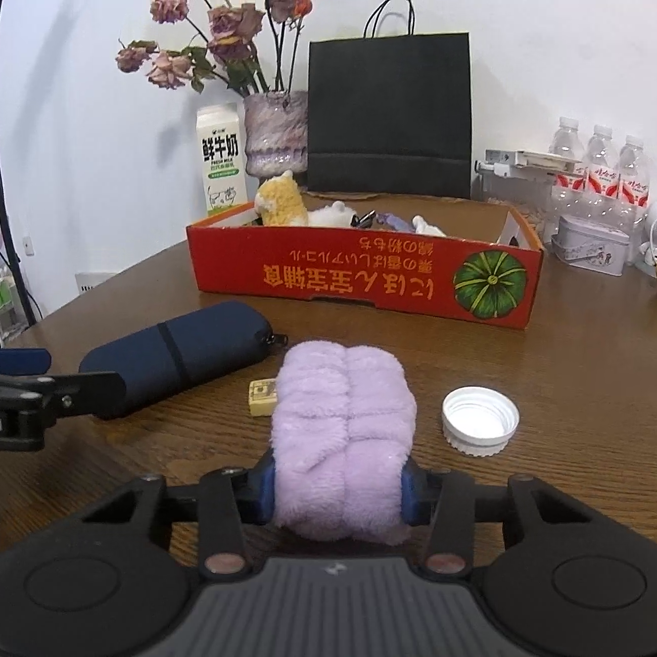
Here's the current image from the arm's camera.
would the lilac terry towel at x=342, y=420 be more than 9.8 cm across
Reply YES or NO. NO.
